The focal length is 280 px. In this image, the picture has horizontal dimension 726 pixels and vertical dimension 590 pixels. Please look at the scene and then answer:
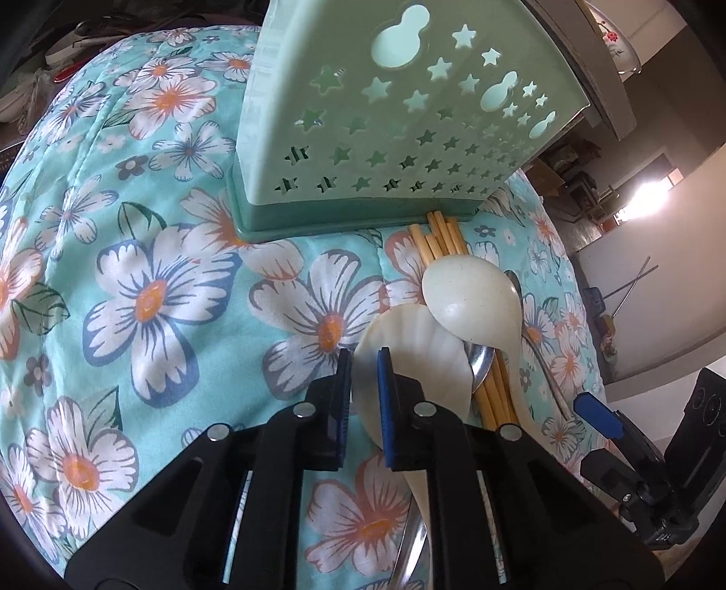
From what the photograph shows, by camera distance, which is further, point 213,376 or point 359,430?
point 359,430

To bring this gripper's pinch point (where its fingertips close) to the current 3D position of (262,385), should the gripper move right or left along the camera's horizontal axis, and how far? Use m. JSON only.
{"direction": "left", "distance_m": 0.040}

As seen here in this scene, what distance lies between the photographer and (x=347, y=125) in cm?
9.0

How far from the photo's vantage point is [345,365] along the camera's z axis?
10.6 centimetres

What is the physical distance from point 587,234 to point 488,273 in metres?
3.870

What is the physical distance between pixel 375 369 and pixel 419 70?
122mm

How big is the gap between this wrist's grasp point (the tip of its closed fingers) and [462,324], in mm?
53

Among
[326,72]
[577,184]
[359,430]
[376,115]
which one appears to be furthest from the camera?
[577,184]

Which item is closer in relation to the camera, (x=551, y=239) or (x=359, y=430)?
(x=359, y=430)

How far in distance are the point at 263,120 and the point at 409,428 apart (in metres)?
0.107

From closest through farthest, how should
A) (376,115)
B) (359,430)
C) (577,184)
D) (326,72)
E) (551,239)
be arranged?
(326,72)
(376,115)
(359,430)
(551,239)
(577,184)

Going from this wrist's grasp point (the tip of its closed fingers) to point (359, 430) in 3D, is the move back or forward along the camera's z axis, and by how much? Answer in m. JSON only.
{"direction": "back", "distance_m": 0.019}

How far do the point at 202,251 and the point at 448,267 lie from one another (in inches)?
4.77

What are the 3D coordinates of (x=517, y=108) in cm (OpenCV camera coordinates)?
(7.9, -9.3, 10.6)

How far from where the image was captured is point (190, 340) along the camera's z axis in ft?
0.296

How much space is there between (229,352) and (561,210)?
129.86 inches

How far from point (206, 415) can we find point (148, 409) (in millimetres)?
24

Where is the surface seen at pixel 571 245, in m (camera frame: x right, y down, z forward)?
(1.993, -0.418, 2.118)

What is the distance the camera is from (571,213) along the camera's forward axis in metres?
2.641

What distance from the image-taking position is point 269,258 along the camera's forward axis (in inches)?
4.62

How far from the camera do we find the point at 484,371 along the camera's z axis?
0.139 metres

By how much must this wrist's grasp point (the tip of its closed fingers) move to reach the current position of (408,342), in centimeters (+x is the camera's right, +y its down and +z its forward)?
(2.1, -0.9, 0.2)

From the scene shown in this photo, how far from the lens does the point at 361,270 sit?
139 millimetres

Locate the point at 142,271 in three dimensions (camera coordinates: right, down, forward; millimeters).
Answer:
(-92, -7, 89)

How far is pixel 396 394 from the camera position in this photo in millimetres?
88

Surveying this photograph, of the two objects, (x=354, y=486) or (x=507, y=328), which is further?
(x=507, y=328)

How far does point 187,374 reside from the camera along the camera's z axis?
8.6 centimetres
